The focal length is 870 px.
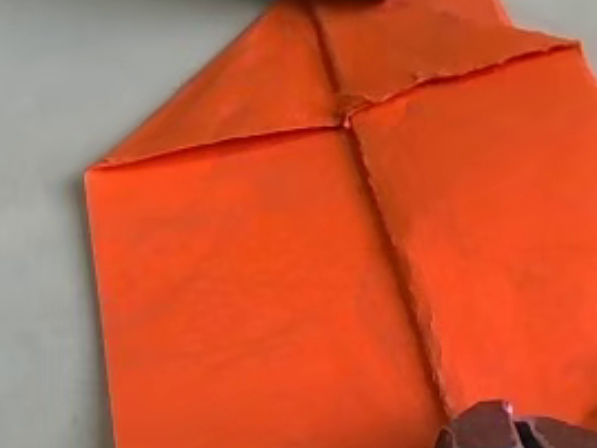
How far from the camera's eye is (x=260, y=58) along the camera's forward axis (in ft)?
0.541

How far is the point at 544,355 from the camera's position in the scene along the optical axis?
0.111 m

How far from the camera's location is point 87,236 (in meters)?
0.146

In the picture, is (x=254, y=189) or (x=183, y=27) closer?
(x=254, y=189)

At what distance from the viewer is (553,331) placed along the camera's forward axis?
0.370 feet

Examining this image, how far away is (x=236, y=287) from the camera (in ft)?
0.407

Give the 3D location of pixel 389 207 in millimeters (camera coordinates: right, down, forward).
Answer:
(14, -2, 130)

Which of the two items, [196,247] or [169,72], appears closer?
[196,247]

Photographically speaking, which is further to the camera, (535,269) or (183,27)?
(183,27)

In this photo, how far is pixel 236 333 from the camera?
119 mm

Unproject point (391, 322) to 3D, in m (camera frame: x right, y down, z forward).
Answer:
(0.013, 0.013, 0.117)

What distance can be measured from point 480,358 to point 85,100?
91 mm

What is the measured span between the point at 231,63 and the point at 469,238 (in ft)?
0.209

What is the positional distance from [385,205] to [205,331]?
3.2cm

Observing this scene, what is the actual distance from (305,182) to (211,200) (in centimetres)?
1.4

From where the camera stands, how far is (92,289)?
13.8cm

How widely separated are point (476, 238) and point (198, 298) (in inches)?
1.56

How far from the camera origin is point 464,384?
110mm

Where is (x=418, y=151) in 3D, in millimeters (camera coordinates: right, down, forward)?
(19, -11, 137)

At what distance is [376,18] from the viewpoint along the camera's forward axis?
0.168m
